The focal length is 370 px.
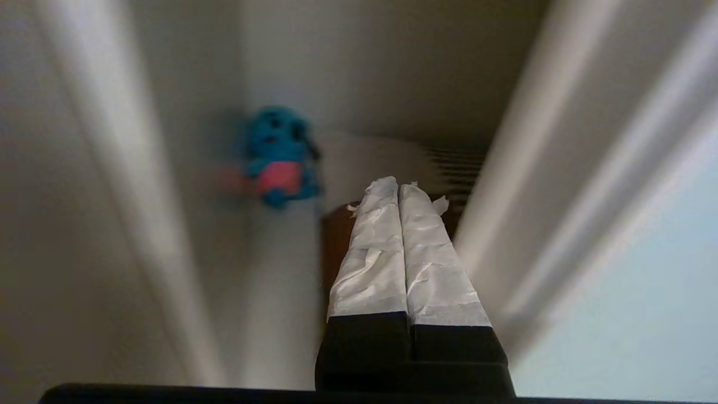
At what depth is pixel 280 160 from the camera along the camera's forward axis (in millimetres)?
631

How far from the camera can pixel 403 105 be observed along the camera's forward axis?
71.9cm

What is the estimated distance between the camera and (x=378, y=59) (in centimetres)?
65.9

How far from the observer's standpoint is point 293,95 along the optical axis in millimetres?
683

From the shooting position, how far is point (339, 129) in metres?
0.736

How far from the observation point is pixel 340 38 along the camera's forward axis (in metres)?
0.629

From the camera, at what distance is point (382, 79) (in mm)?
682

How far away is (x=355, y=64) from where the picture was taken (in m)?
0.661

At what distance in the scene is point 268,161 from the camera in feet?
2.057

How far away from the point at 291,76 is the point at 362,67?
0.128 meters

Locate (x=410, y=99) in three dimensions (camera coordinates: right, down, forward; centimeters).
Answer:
(9.7, -21.0, 71.3)

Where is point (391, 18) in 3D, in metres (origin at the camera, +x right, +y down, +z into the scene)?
(0.051, -0.317, 0.614)

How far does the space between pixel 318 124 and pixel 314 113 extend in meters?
0.025

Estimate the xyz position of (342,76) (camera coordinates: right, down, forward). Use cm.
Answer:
(-3.4, -23.9, 67.1)

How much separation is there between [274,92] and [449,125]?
35.5 cm
